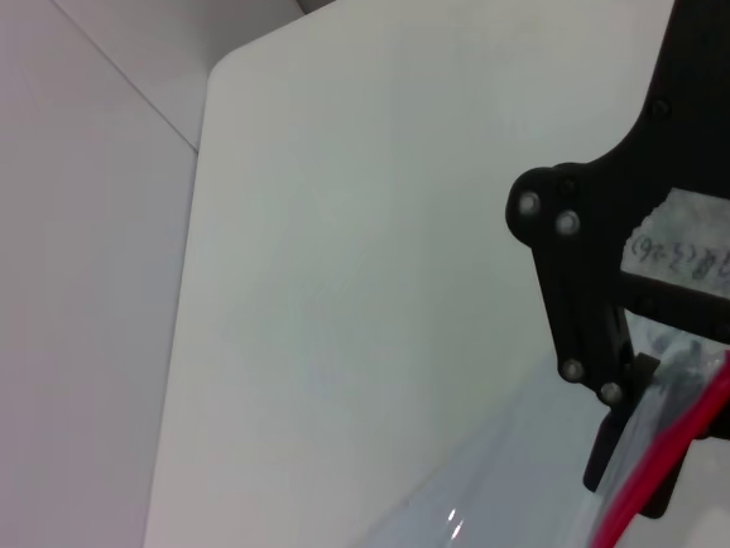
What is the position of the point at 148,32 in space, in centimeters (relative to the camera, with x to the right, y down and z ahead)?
(-16.3, -18.2, 58.5)

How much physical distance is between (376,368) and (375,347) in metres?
0.01

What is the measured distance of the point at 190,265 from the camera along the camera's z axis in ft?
1.76

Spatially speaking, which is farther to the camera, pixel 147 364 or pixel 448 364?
pixel 147 364

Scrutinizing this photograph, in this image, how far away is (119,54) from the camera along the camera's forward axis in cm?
54.4

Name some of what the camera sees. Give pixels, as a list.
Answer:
- zipper [622,524]

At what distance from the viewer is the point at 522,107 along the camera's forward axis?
0.40m

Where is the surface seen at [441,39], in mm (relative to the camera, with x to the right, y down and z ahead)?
(47, -146, 483)

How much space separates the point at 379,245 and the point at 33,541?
0.770ft

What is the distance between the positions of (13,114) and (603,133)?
0.32 meters

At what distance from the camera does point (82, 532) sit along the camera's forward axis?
15.74 inches

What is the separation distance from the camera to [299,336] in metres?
0.45

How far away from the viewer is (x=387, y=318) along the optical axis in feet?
1.36

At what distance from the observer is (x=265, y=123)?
1.912 feet

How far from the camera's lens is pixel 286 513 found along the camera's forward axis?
393 mm

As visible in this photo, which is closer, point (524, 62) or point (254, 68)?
point (524, 62)

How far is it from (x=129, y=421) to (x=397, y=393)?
0.17 metres

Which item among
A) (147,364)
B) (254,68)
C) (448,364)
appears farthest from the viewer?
(254,68)
